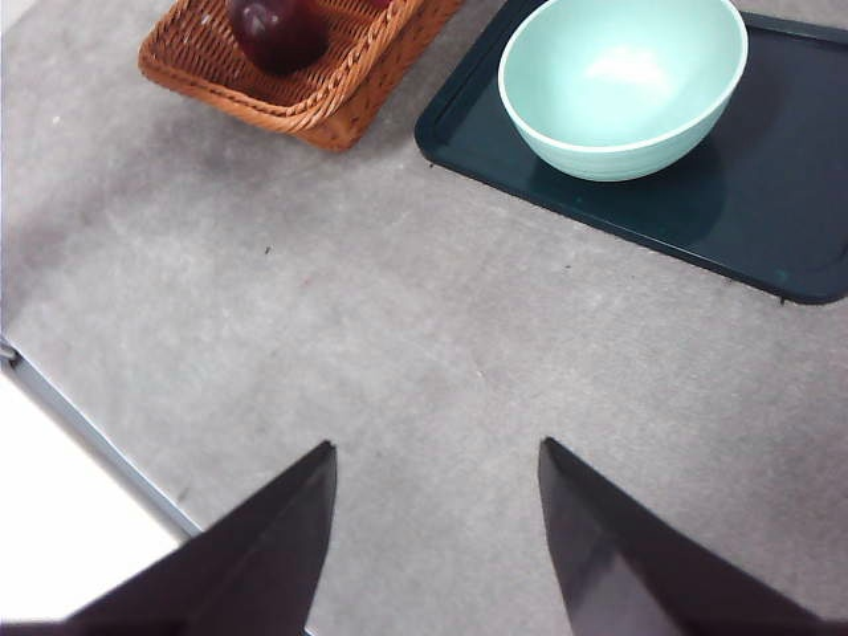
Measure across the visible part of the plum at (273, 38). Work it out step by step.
True size ~ 6.5 cm
Endpoints: (235, 38), (327, 38)
Size in pixels = 327 - 235 = 92 px
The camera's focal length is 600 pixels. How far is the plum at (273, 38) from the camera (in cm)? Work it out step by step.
Distance from the camera = focal length * true size / size in pixels = 600 * 6.5 / 92 = 42.4 cm
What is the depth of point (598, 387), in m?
0.294
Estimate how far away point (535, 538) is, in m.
0.274
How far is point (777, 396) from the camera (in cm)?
26.9
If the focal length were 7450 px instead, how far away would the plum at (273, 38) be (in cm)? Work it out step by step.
Distance from the camera = focal length * true size / size in pixels = 7450 * 6.5 / 92 = 526.4 cm
